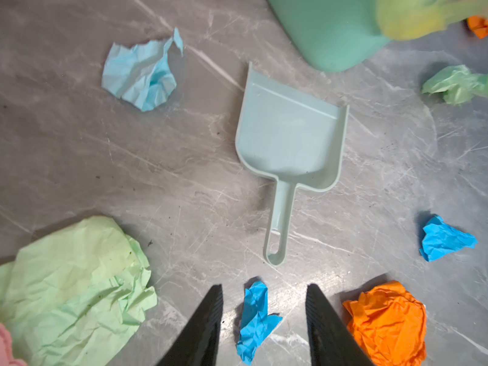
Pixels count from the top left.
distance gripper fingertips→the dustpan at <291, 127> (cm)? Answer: 18.7 centimetres.
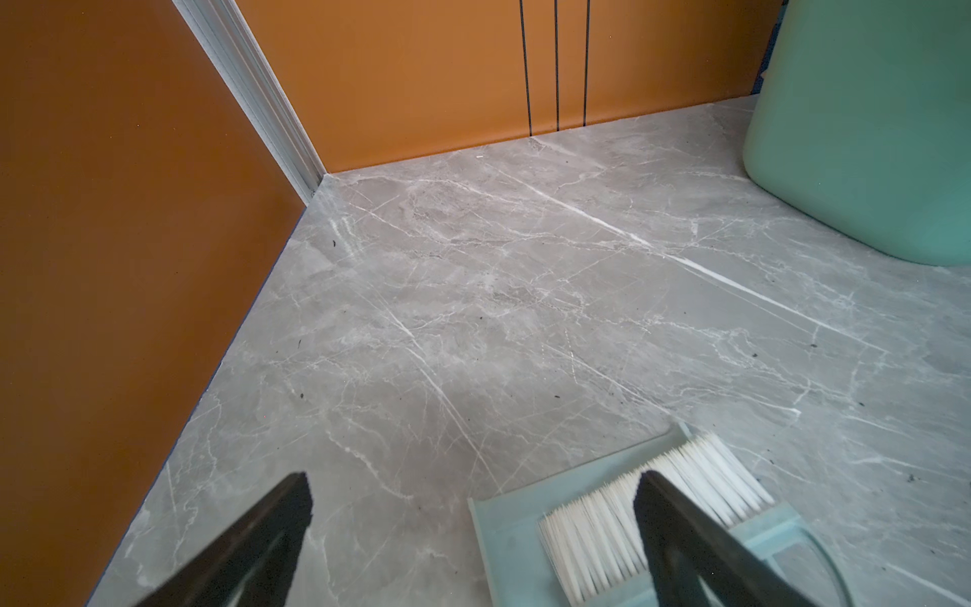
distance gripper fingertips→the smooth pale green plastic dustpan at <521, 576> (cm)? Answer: 12.1 centimetres.
